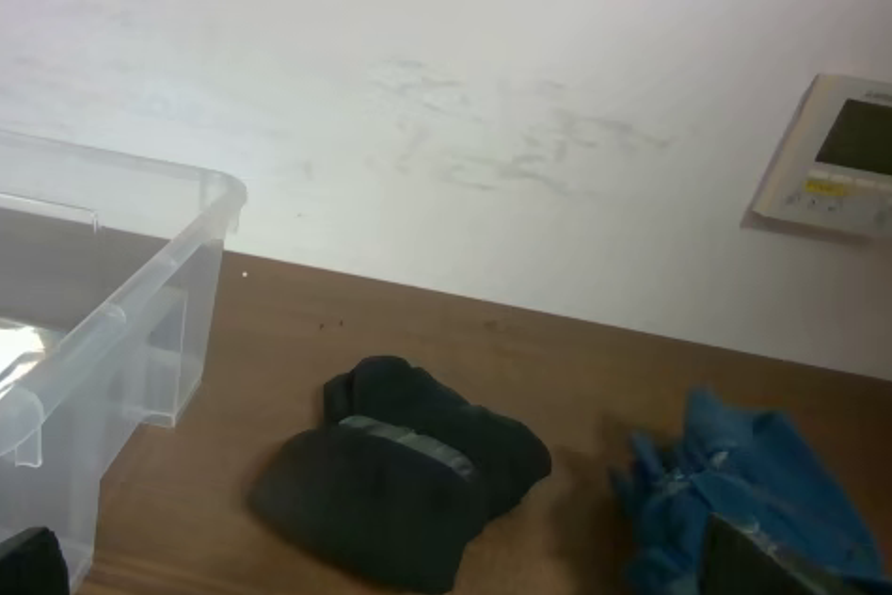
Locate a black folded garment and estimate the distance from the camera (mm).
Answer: (399, 473), 308 mm
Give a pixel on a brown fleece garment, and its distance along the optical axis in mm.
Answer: No brown fleece garment visible.
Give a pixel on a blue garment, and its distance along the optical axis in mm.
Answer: (757, 509), 300 mm
